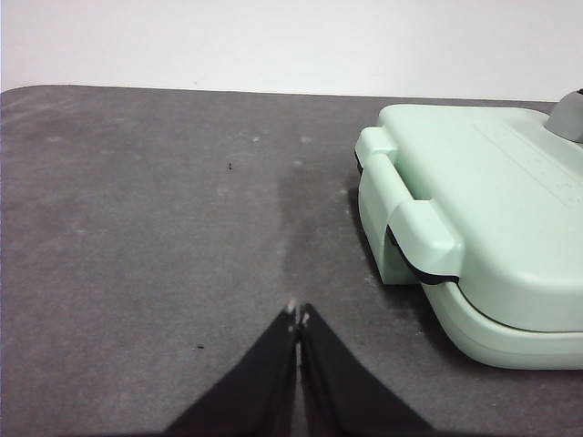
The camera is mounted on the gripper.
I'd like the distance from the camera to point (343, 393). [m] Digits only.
0.075

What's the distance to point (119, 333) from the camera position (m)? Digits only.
0.262

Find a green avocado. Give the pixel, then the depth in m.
Can't see any green avocado.

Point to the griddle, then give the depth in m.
(492, 228), 0.224 metres

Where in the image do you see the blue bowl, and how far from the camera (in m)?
Blue bowl not found.

